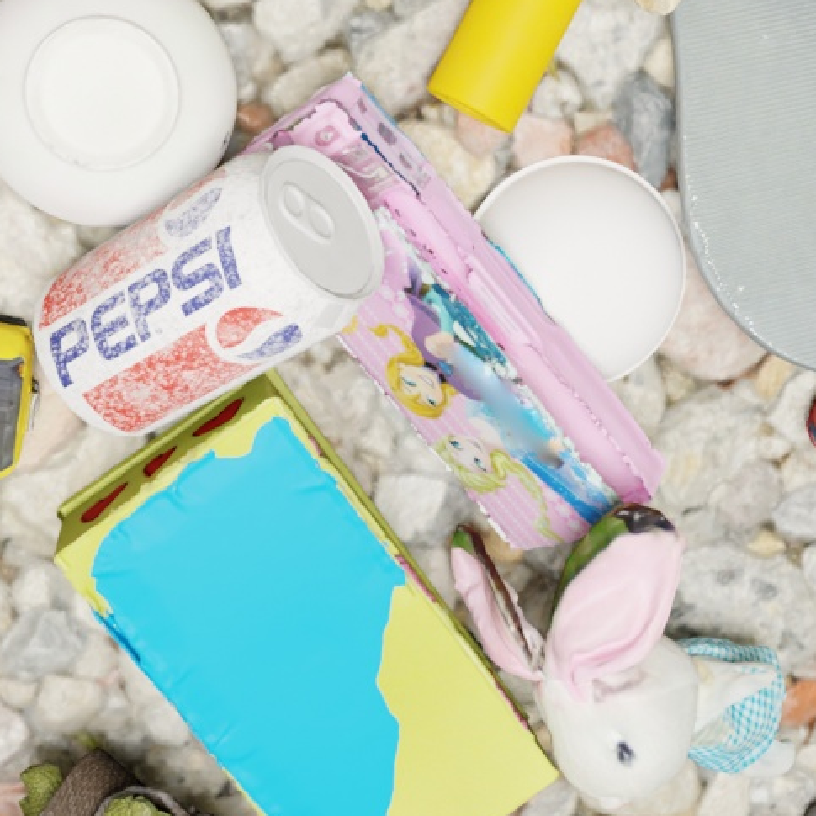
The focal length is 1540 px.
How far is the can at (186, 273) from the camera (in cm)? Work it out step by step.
Edge pixels: (51, 388), (365, 198)
True size ≈ 14.8 cm
Apparent size = √((365 - 51)² + (388 - 198)²) = 367 px
Distance = focal length × true size / apparent size = 1540 × 14.8 / 367 = 62.1 cm
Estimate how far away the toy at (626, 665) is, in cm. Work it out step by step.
Edge pixels: (466, 526), (640, 800)
True size ≈ 14.6 cm
Apparent size = √((640 - 466)² + (800 - 526)²) = 325 px
Distance = focal length × true size / apparent size = 1540 × 14.6 / 325 = 69.2 cm
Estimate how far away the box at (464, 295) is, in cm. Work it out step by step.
Edge pixels: (275, 121), (597, 520)
True size ≈ 22.3 cm
Apparent size = √((597 - 275)² + (520 - 121)²) = 513 px
Distance = focal length × true size / apparent size = 1540 × 22.3 / 513 = 66.9 cm
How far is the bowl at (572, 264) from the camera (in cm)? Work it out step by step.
Edge pixels: (512, 173), (656, 351)
True size ≈ 10.4 cm
Apparent size = √((656 - 512)² + (351 - 173)²) = 229 px
Distance = focal length × true size / apparent size = 1540 × 10.4 / 229 = 69.9 cm
